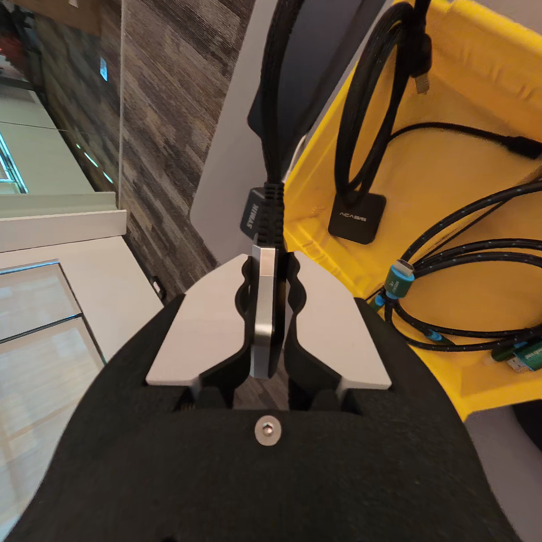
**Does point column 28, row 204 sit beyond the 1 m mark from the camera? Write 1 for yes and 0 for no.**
1

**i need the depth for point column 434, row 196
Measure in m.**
0.24 m

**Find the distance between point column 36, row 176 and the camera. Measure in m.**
3.00 m

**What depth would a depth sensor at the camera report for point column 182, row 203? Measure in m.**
1.93 m

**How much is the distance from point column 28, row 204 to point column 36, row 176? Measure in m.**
0.96 m

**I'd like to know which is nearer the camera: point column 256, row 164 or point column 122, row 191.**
point column 256, row 164

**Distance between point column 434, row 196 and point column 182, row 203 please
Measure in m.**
1.98 m

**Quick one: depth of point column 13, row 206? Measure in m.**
2.34 m

